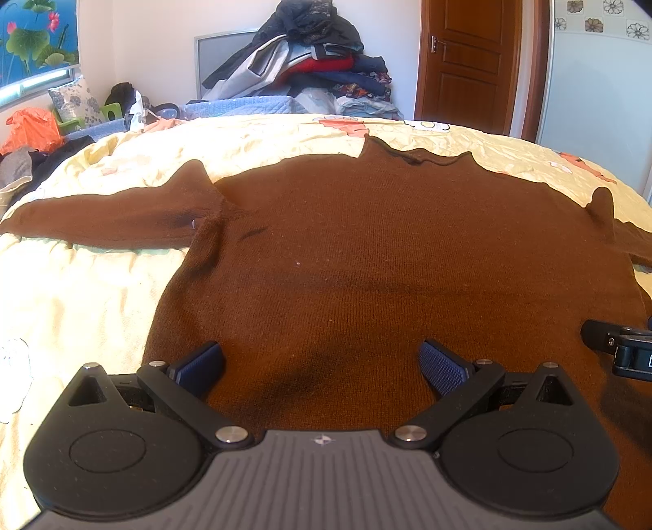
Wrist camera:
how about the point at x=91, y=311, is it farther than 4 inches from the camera yes
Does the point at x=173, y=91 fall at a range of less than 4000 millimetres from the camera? yes
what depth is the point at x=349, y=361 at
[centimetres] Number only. 14.1
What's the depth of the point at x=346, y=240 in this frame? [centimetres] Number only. 21.5
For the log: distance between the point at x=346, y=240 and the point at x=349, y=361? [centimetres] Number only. 9.8
